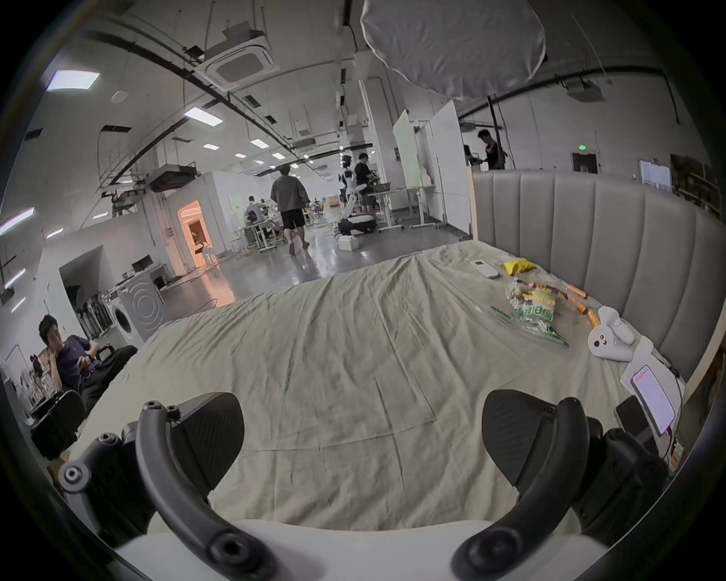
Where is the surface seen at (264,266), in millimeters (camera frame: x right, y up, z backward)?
(-1891, 461, -3797)

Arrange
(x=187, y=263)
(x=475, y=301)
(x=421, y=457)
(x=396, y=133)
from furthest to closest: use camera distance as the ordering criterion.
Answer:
(x=187, y=263)
(x=396, y=133)
(x=475, y=301)
(x=421, y=457)

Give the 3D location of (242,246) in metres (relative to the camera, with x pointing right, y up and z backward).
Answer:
(-3.822, 1.387, -6.020)

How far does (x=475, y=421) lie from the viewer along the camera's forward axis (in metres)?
0.274

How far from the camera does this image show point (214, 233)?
582.9 centimetres

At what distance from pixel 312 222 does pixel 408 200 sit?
10.533 feet

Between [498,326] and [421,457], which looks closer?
[421,457]

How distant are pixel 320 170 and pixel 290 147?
1.594m

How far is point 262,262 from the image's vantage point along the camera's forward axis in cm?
413.0

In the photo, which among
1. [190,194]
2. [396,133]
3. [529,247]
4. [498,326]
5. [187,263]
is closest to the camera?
[498,326]

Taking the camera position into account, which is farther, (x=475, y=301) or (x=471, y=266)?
(x=471, y=266)

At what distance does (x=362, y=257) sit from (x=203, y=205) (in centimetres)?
631.1

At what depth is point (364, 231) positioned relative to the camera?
390.4cm

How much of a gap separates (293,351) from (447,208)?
3.291 metres

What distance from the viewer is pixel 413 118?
4.851 meters

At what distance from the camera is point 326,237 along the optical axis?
4612 millimetres

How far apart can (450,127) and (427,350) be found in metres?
2.806

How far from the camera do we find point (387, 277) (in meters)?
0.831

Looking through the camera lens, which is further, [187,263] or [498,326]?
[187,263]

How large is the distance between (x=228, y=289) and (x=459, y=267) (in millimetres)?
3452

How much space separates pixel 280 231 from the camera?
227.44 inches

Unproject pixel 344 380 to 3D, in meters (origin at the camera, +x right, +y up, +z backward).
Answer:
(-0.040, -0.187, -0.423)

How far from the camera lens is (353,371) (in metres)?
0.440
